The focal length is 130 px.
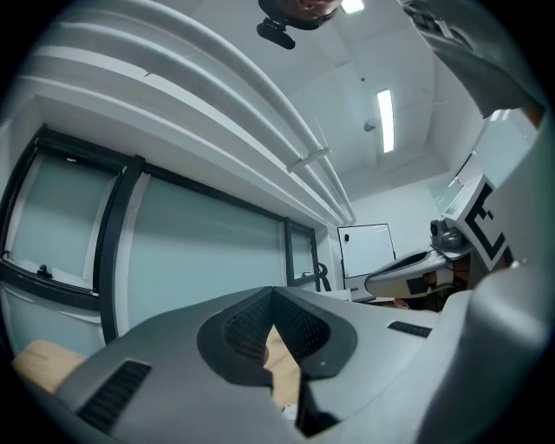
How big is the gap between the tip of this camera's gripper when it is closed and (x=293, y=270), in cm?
161.1

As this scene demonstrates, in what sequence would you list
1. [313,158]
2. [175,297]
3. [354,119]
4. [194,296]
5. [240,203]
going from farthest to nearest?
[354,119] > [240,203] > [313,158] > [194,296] > [175,297]

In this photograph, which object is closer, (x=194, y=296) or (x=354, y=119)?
(x=194, y=296)

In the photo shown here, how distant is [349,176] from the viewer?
117.08 inches

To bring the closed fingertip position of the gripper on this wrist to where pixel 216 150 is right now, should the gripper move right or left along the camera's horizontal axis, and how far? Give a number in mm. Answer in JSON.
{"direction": "left", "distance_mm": 398}

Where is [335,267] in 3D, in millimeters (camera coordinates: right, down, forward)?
(1134, 819, 2187)

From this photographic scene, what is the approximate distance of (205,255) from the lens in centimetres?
92.1

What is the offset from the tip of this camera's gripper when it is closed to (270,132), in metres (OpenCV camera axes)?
(-0.029, -0.669, 0.665)

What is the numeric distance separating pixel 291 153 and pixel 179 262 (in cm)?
117.2

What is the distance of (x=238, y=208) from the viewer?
1.272m

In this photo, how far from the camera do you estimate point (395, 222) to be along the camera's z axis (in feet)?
7.237

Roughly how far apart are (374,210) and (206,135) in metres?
3.301

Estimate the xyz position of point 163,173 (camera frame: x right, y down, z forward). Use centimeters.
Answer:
(-76.9, -34.5, 71.9)

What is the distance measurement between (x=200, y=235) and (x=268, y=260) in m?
0.788

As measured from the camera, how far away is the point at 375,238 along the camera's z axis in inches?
79.80

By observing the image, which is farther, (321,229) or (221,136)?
(321,229)

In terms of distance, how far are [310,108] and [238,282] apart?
230.9 cm

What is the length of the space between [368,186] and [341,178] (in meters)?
0.708

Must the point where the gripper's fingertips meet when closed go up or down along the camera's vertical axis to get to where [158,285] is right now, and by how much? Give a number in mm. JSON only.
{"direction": "down", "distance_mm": 343}

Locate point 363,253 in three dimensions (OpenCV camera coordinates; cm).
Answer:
(158.1, 53.7, 197.7)

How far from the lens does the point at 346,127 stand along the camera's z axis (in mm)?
1668

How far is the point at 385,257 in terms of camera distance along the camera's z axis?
1887 mm

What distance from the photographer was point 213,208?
1064mm

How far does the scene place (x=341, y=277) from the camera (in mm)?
2140

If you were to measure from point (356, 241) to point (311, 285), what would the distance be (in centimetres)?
111.0

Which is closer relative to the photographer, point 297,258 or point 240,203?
point 240,203

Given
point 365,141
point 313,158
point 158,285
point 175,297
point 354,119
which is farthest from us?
point 365,141
